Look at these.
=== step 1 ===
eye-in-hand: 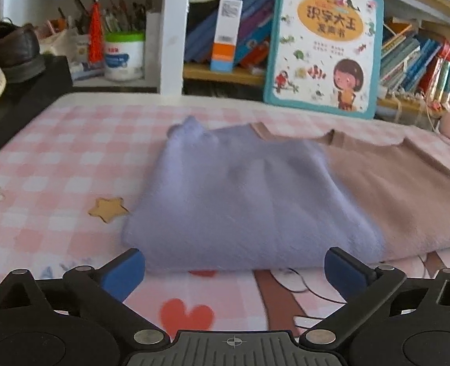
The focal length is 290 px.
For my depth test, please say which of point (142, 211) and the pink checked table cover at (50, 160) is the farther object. pink checked table cover at (50, 160)
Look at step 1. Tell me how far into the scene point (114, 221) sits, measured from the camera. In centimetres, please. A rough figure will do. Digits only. 23
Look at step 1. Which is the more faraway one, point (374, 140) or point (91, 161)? point (374, 140)
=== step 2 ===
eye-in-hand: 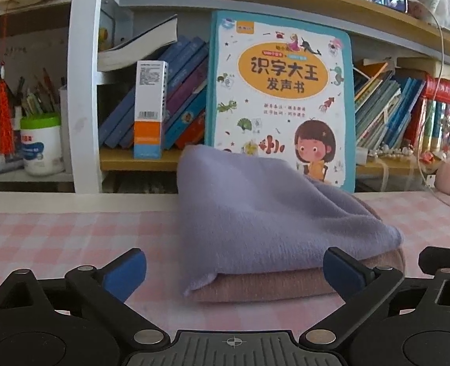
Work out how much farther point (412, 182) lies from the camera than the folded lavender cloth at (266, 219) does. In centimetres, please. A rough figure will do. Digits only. 26
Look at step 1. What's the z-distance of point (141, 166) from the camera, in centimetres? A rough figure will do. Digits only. 31
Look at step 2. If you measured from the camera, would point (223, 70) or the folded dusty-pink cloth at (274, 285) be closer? folded dusty-pink cloth at (274, 285)
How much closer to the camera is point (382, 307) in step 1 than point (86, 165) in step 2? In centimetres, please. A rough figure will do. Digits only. 32
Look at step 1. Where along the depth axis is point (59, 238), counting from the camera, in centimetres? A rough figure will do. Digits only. 21
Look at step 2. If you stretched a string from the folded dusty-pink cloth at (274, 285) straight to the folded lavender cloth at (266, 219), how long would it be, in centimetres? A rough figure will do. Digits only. 6
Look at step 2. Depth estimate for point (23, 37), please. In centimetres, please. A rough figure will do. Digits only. 54
